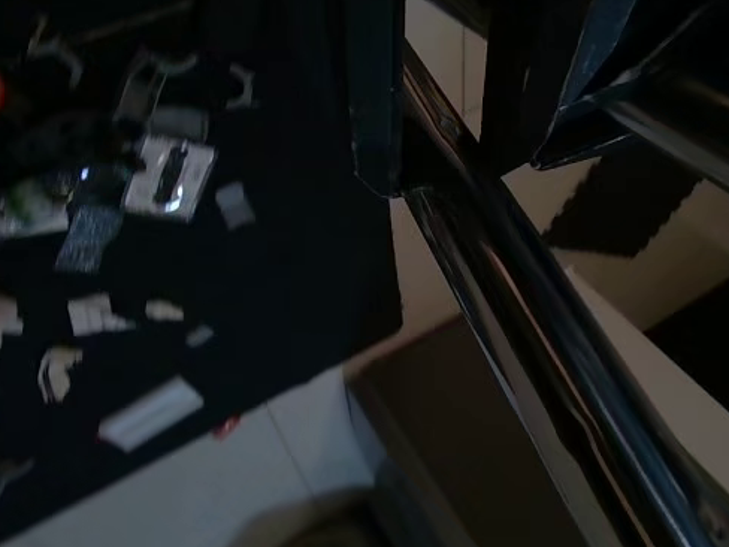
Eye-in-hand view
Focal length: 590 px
Operator: Camera-to-spot at (386, 177) range?
[A] 49 mm [B] 202 mm [C] 99 mm
Robot: [C] 99 mm
Operator: Camera-to-spot at (314, 374) range?
[A] 1230 mm [B] 2671 mm [C] 261 mm [D] 566 mm
Robot: [A] 1230 mm
Operator: Camera-to-spot at (105, 118) range?
[A] 1320 mm [B] 668 mm
Robot: [B] 668 mm
Operator: Camera-to-spot at (76, 123) range?
[A] 1271 mm [B] 4902 mm [C] 647 mm [D] 2496 mm
Robot: [C] 647 mm
Operator: Camera-to-spot at (100, 233) range?
[A] 1574 mm [B] 783 mm
Robot: [B] 783 mm
Operator: Camera-to-spot at (586, 42) range?
[A] 42 mm [B] 68 mm
Robot: [B] 68 mm
Operator: What's the camera depth reading for the spot at (130, 139)?
[A] 168 mm [B] 437 mm [C] 705 mm [D] 271 mm
Robot: [C] 705 mm
Operator: Please compute the straight-line distance between the spot at (76, 123) and the spot at (130, 139).
[A] 132 mm [B] 35 mm [C] 68 mm
Robot: [C] 68 mm
